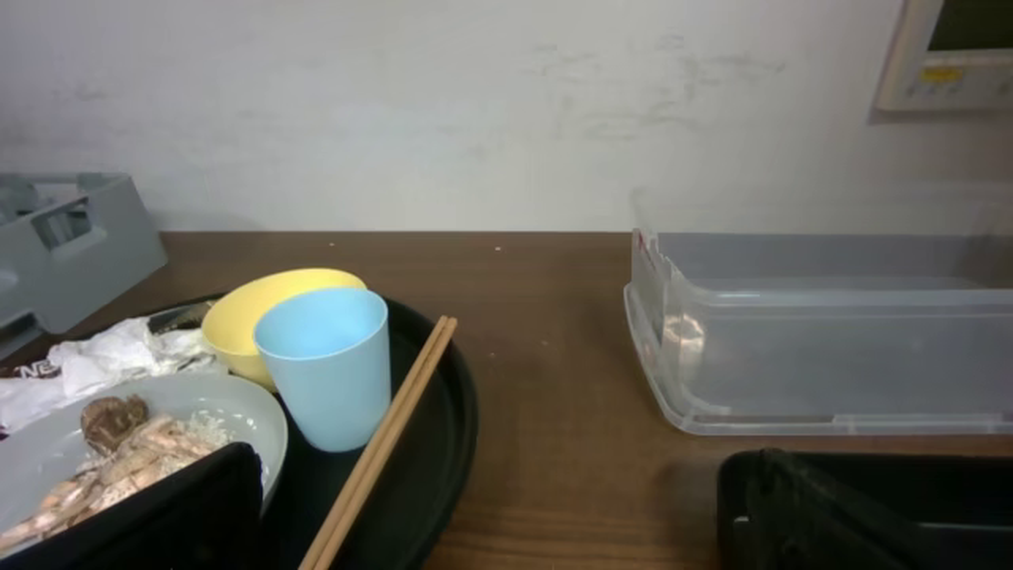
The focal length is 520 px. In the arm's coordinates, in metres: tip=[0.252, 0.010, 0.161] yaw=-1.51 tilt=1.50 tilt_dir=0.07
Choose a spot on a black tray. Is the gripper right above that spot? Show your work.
Black tray: at (947, 491)
Where the gripper would land: below the image
Gap right in the image ~ 0.217 m
Gap up in the image ~ 0.111 m
Image right, in the arm's axes = (cos(yaw), sin(yaw)) = (cos(-1.51), sin(-1.51)) = (0.061, -0.998)
Image up, in the arm's axes = (-sin(yaw), cos(yaw)) = (0.998, 0.061)
Move = gap right * image right + gap up * image up = 0.217 * (0.061, -0.998) + 0.111 * (0.998, 0.061) = (0.124, -0.210) m
Target = tip + move = (0.252, 0.010) + (0.124, -0.210) = (0.376, -0.200) m
Length of the move = sqrt(0.124**2 + (-0.210)**2) = 0.244 m
Lined up (within 0.02 m)? 0.244 >= 0.02, so no
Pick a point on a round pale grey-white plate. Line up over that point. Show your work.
Round pale grey-white plate: at (43, 453)
Where the gripper would land: below the image
Gap right in the image ~ -0.296 m
Gap up in the image ~ 0.160 m
Image right, in the arm's axes = (cos(yaw), sin(yaw)) = (cos(-1.51), sin(-1.51)) = (0.061, -0.998)
Image up, in the arm's axes = (-sin(yaw), cos(yaw)) = (0.998, 0.061)
Move = gap right * image right + gap up * image up = -0.296 * (0.061, -0.998) + 0.160 * (0.998, 0.061) = (0.142, 0.305) m
Target = tip + move = (0.252, 0.010) + (0.142, 0.305) = (0.394, 0.315) m
Length of the move = sqrt(0.142**2 + 0.305**2) = 0.336 m
Already lined up (within 0.02 m)? 0.336 >= 0.02, so no
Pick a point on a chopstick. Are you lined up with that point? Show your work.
Chopstick: at (356, 483)
Where the gripper would land: below the image
Gap right in the image ~ -0.087 m
Gap up in the image ~ 0.130 m
Image right, in the arm's axes = (cos(yaw), sin(yaw)) = (cos(-1.51), sin(-1.51)) = (0.061, -0.998)
Image up, in the arm's axes = (-sin(yaw), cos(yaw)) = (0.998, 0.061)
Move = gap right * image right + gap up * image up = -0.087 * (0.061, -0.998) + 0.130 * (0.998, 0.061) = (0.124, 0.095) m
Target = tip + move = (0.252, 0.010) + (0.124, 0.095) = (0.376, 0.105) m
Length of the move = sqrt(0.124**2 + 0.095**2) = 0.156 m
Lined up (within 0.02 m)? 0.156 >= 0.02, so no
